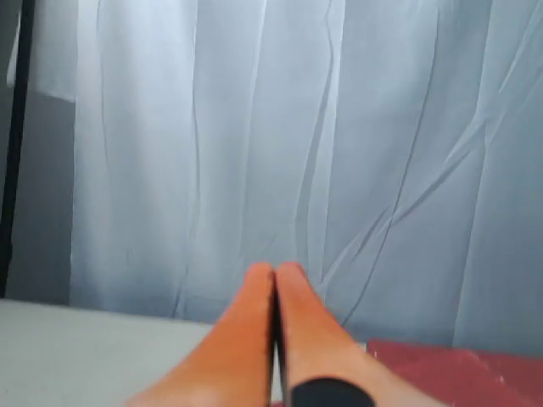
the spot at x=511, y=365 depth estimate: 606 mm
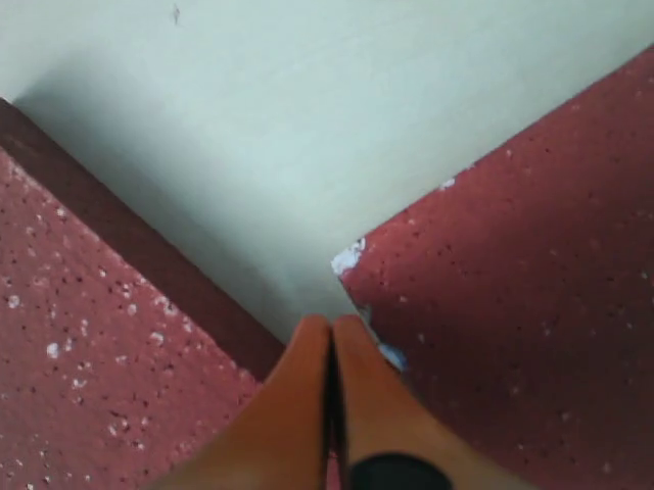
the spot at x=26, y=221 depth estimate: 169 mm
